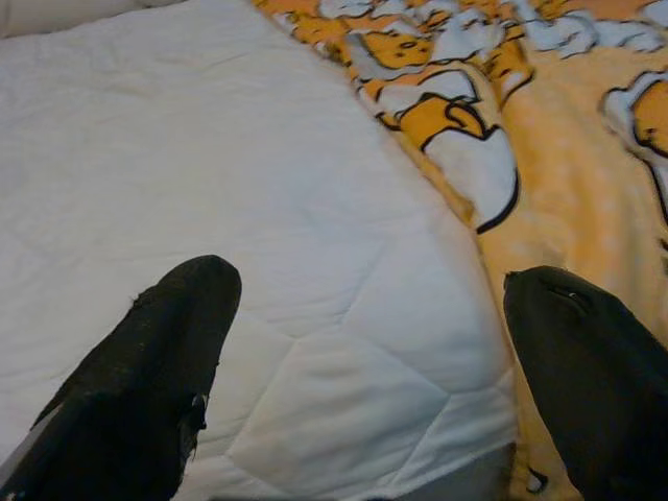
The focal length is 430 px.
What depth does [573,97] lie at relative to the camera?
1.381 ft

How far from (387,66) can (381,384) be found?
421mm

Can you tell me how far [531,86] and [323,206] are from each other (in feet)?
0.82

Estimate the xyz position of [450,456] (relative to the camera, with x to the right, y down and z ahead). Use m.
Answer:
(0.082, 0.149, 0.312)

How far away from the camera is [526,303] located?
93mm

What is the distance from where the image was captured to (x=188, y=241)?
37.4 centimetres

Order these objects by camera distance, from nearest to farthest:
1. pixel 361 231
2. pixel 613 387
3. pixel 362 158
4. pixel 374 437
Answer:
pixel 613 387
pixel 374 437
pixel 361 231
pixel 362 158

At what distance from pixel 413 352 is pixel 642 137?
0.901ft

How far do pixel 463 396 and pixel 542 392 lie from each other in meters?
0.24

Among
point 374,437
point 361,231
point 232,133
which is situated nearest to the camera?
point 374,437

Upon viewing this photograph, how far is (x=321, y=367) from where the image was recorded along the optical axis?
294mm

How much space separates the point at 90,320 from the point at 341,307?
0.627 feet

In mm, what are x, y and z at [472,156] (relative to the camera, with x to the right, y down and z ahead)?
(110, -80, 352)

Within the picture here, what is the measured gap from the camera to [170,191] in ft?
1.42

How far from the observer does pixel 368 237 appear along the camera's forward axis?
0.35m

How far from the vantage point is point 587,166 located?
342 millimetres

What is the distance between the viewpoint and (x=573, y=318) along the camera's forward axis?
3.02 inches

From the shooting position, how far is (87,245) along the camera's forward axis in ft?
1.26

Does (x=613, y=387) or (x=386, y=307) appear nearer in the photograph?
(x=613, y=387)

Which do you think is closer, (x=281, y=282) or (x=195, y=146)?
(x=281, y=282)

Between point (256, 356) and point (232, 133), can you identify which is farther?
point (232, 133)

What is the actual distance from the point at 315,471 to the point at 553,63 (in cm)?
47.4

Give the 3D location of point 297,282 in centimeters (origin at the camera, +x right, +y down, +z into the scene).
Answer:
(-3.1, 2.2, 32.9)
